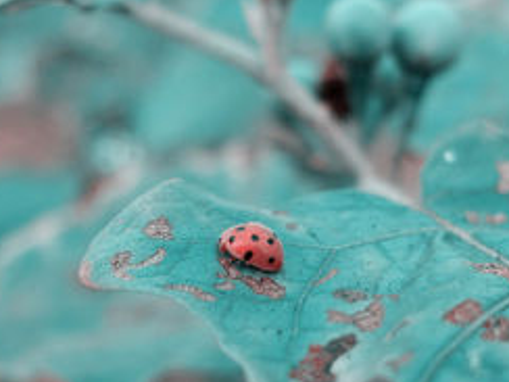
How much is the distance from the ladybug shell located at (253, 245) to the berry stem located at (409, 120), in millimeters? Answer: I'd say 65 millimeters.
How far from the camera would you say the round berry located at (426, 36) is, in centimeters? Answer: About 18.8 centimeters.
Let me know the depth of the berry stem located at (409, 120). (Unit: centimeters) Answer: Around 19.8 centimeters.
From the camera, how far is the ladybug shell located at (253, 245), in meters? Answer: I'd say 0.139 meters.
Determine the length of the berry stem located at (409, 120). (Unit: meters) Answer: It comes to about 0.013 meters.
